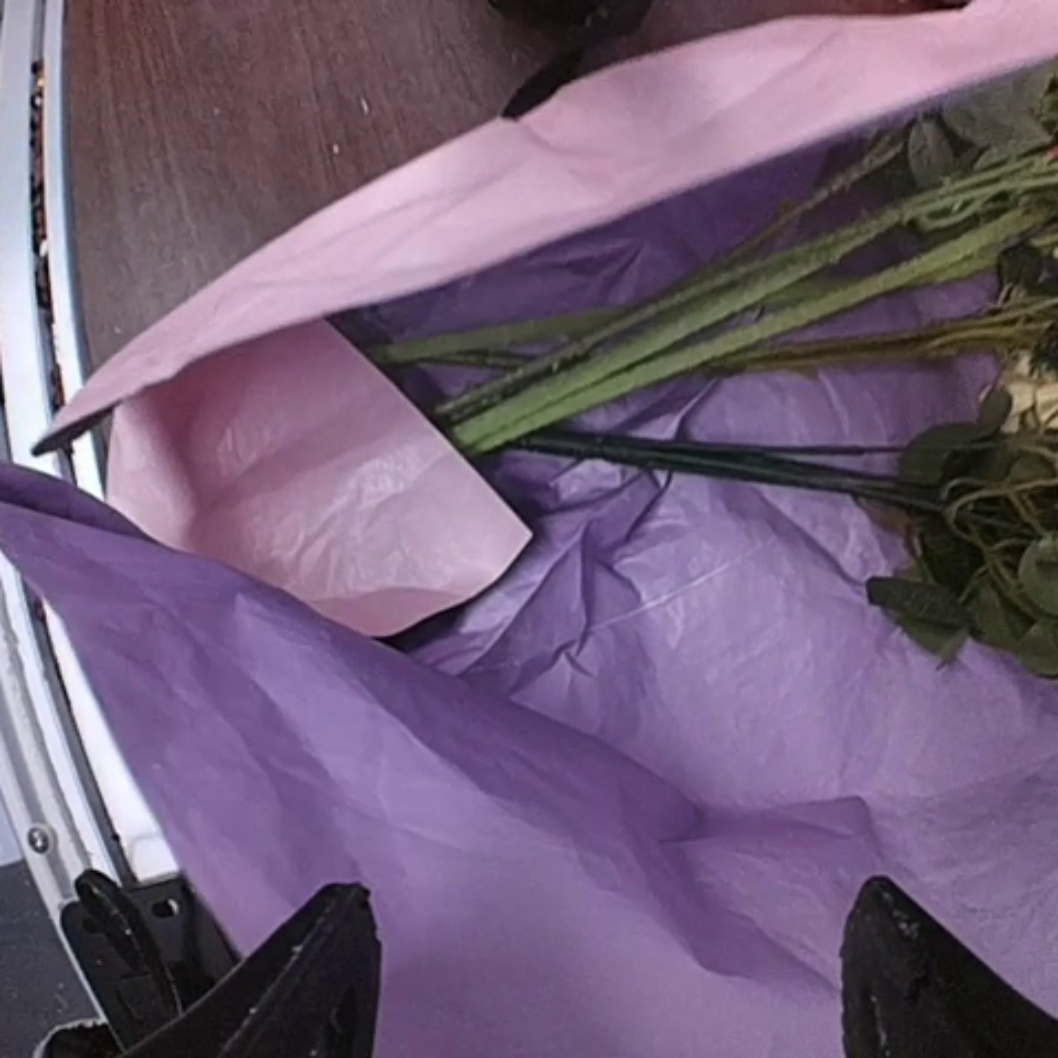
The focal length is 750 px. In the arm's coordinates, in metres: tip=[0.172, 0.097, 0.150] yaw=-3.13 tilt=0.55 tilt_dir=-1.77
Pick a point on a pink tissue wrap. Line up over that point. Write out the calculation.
Pink tissue wrap: pixel (272, 458)
Where the gripper would land: (580, 843)
Offset right in the picture ≈ -0.083 m
Offset up in the picture ≈ 0.090 m
Picture right, in the arm's axes = (cos(yaw), sin(yaw)) = (cos(-3.13), sin(-3.13)) = (-1.000, -0.012)
Picture up, in the arm's axes = (-sin(yaw), cos(yaw)) = (0.012, -1.000)
Move = offset right * picture right + offset up * picture up = -0.083 * (-1.000, -0.012) + 0.090 * (0.012, -1.000) = (0.084, -0.089) m
Goal = tip + move = (0.172, 0.097) + (0.084, -0.089) = (0.256, 0.008) m
Distance to move = sqrt(0.084^2 + (-0.089)^2) = 0.122 m
Lined up before moving (within 0.02 m)? 0.122 >= 0.02, so no
